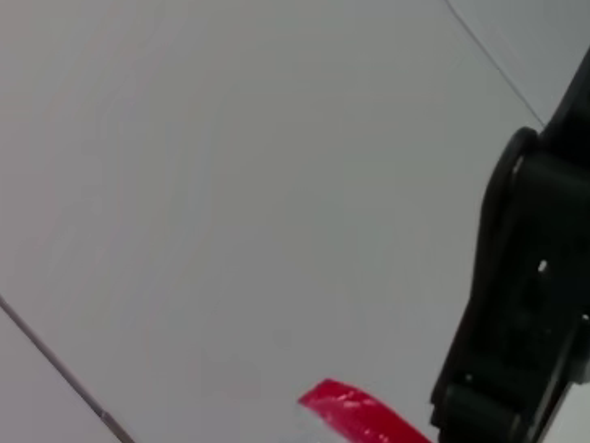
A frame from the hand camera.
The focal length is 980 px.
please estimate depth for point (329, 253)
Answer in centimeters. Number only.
49.9
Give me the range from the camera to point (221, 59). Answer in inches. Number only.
19.8
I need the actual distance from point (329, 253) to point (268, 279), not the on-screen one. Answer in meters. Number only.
0.041
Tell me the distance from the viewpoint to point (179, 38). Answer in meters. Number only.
0.493
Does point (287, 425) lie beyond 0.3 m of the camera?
yes
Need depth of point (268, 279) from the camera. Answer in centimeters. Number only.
47.4
